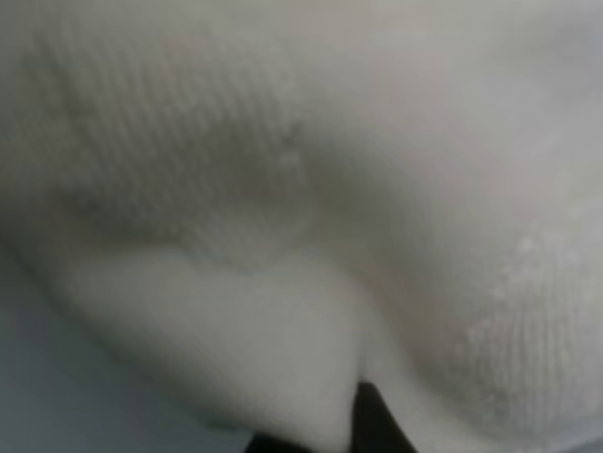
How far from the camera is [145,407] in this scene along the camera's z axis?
0.14 m

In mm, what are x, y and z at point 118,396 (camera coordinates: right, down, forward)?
(-38, 36, 143)

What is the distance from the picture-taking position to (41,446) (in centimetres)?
14.3

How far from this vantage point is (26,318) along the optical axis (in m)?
0.14

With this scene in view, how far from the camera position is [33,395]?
0.14 metres

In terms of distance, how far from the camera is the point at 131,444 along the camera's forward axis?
14.4 centimetres

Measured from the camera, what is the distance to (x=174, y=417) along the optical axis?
0.14 m

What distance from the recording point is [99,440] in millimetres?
144

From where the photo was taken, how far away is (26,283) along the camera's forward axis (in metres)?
0.14

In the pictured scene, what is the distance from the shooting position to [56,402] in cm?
14.1
